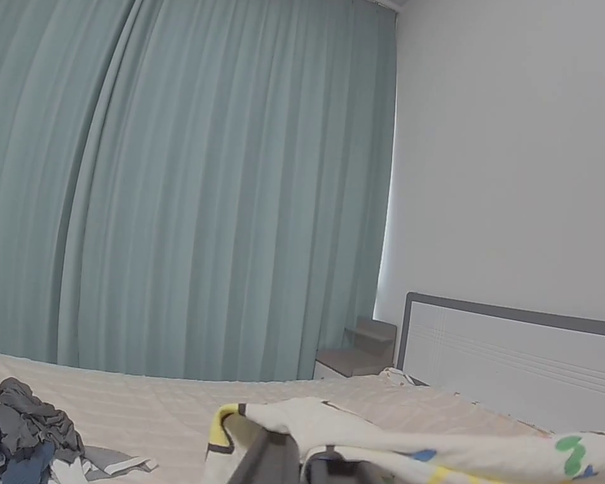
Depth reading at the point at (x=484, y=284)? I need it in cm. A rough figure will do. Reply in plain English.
Measured from the camera, the point at (x=484, y=284) is 127 cm away.
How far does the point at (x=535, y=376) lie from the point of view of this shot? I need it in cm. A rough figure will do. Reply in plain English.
The point at (x=535, y=376) has a depth from the camera of 94 cm.
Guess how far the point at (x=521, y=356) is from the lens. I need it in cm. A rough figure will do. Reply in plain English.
The camera's distance to the point at (x=521, y=356) comes out to 101 cm.
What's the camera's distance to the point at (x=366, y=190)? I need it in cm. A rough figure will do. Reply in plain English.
The point at (x=366, y=190) has a depth from the camera of 197 cm.
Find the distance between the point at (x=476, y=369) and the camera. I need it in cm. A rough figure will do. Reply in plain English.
The depth of the point at (x=476, y=369) is 120 cm.
